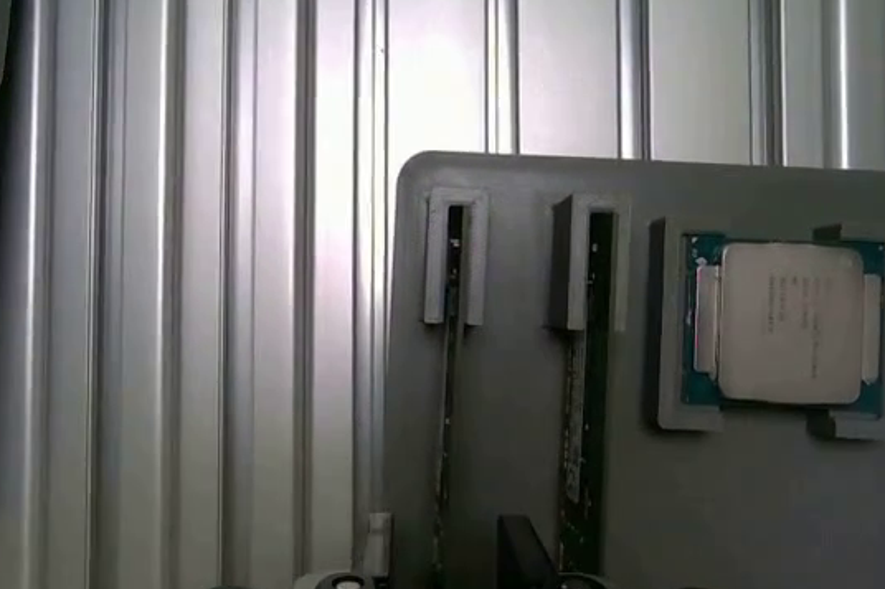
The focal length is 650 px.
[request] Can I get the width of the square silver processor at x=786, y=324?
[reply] Approximately 3.9 centimetres.
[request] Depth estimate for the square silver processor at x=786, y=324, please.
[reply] It's 17.1 centimetres away.
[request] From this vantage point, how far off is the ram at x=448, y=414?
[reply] The camera is 17.6 centimetres from the ram at x=448, y=414.
